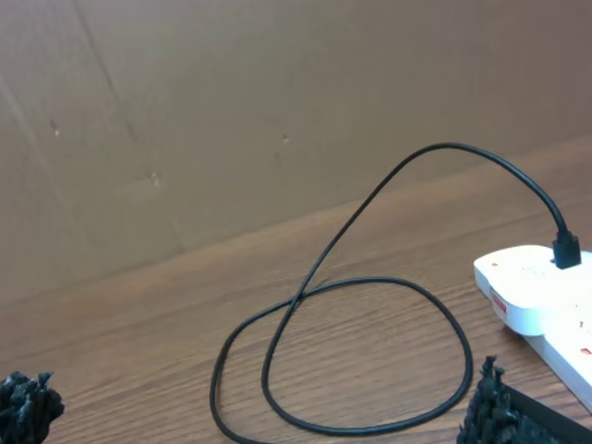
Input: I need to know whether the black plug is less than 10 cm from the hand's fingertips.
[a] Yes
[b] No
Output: b
